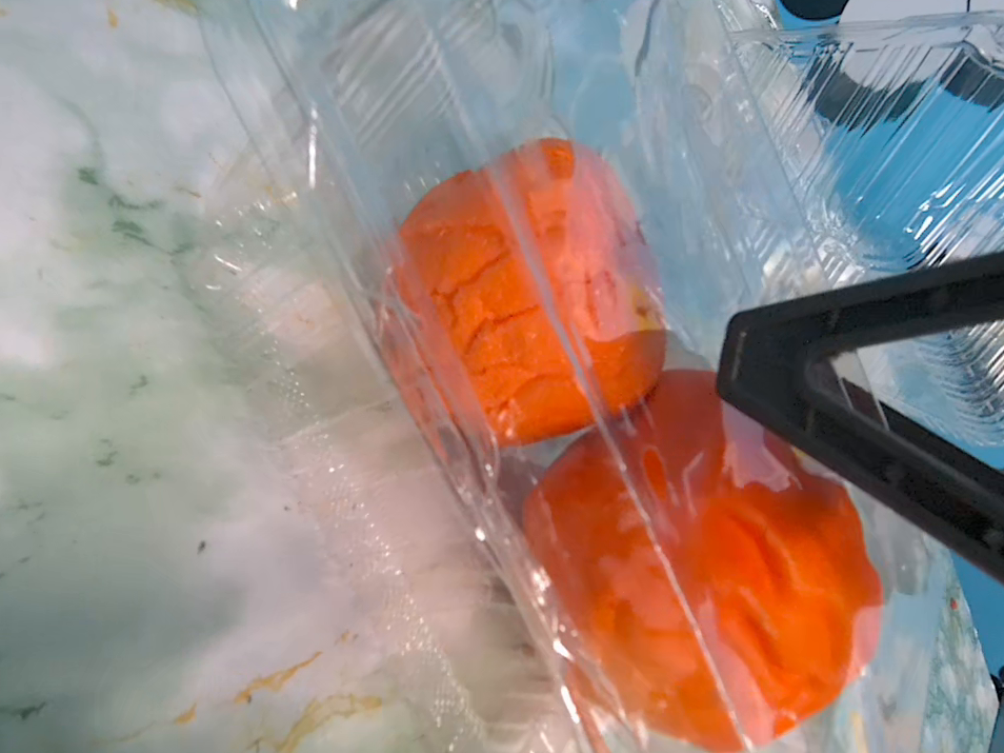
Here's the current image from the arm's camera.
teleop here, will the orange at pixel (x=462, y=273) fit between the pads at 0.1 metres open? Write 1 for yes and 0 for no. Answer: 1
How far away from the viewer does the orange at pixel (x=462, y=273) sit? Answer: 14.3 centimetres
